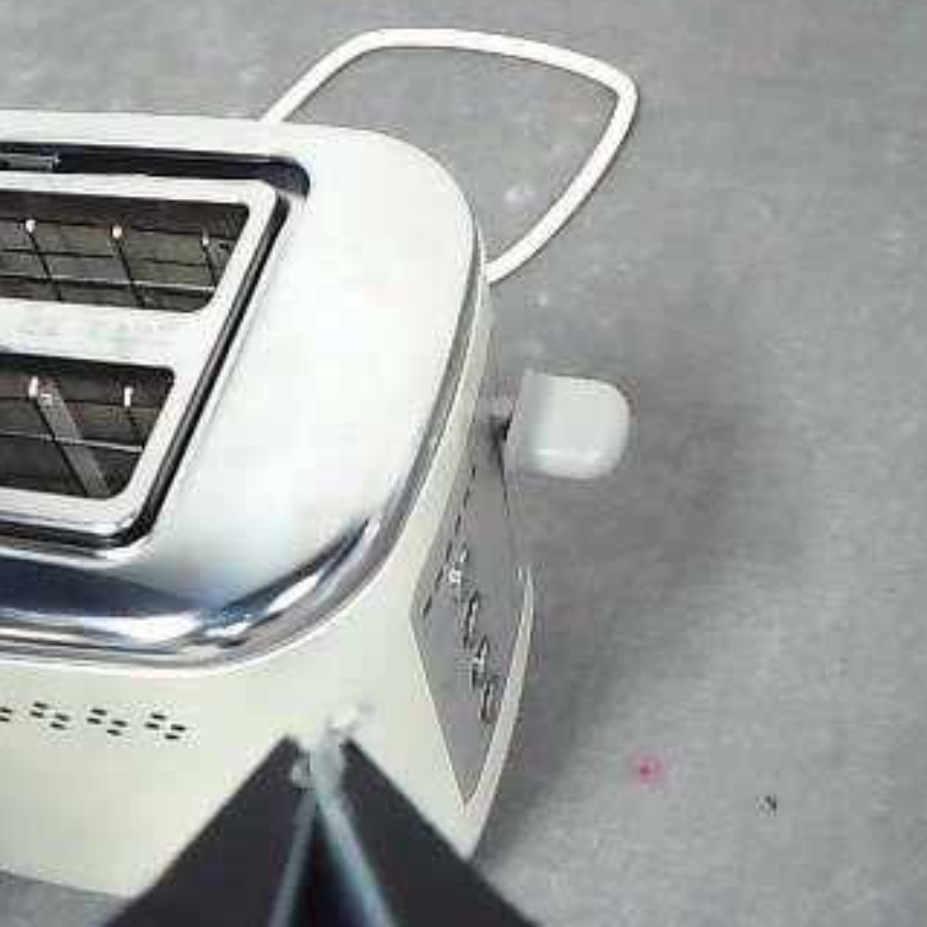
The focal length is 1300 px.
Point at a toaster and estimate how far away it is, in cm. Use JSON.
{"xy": [42, 546], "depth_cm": 26.6}
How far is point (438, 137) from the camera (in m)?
0.605
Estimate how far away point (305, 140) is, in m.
0.328
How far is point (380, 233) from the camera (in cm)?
30.4
